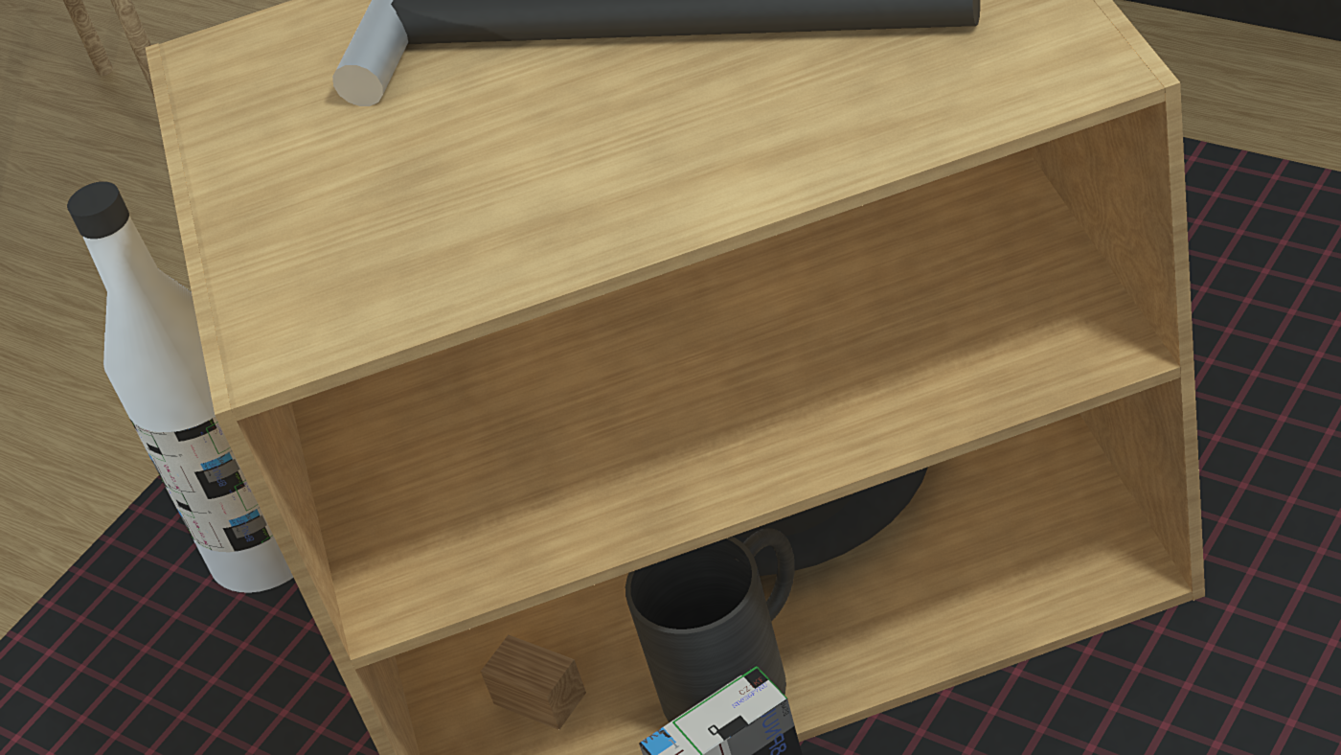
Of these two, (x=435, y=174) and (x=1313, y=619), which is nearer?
(x=435, y=174)

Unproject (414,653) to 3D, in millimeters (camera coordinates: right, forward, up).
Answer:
(-156, 1349, -169)

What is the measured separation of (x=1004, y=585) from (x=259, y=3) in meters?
2.698

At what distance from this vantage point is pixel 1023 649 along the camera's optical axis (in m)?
1.261

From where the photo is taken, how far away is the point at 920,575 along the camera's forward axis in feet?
4.311

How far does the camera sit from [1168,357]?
114.8 cm

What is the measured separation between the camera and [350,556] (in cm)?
116.3

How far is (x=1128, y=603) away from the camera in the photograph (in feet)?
4.163

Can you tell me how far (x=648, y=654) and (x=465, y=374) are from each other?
0.617 ft

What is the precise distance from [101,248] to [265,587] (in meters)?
0.275

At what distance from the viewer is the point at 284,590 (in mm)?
1419

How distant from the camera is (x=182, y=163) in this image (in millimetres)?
1131

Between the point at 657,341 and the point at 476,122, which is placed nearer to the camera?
the point at 476,122

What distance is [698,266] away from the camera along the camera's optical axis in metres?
1.273

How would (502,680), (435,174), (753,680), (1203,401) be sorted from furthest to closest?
1. (1203,401)
2. (502,680)
3. (753,680)
4. (435,174)

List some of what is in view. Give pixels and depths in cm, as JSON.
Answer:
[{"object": "mug", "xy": [705, 601], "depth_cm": 127.9}]

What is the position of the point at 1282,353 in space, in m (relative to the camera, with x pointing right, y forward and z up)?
(0.386, 1.394, 0.015)

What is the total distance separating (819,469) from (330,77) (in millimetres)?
328
